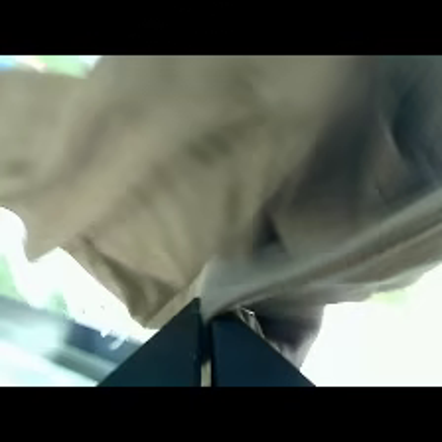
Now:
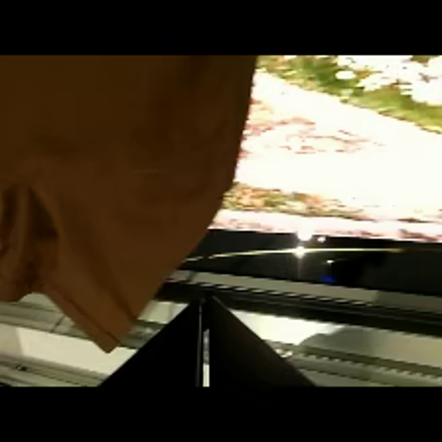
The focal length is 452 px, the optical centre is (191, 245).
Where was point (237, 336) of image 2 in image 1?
on the gripper
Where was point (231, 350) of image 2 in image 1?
on the gripper
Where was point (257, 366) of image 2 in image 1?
on the gripper
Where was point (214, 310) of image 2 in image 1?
on the gripper
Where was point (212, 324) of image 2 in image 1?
on the gripper
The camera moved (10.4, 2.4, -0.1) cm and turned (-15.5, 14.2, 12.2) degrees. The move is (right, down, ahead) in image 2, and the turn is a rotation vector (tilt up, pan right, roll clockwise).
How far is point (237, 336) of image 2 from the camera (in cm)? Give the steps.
Match in image 1: it moves with the camera, so can't triangulate
Depth by eye ≈ 15.9 cm
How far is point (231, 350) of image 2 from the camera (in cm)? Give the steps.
Match in image 1: it moves with the camera, so can't triangulate
Depth by eye ≈ 14.9 cm
